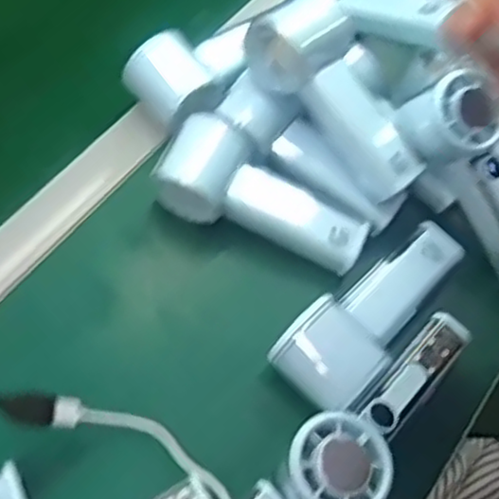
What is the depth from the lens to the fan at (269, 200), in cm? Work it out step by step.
Edges: (168, 147), (348, 271)
Physical size parallel to the image plane: about 15.5 cm
Size in pixels = sqrt((348 - 168)^2 + (271 - 147)^2) = 219 px
Focal length: about 700 px
Depth = focal length * physical size / size in pixels = 700 * 15.5 / 219 = 49.5 cm
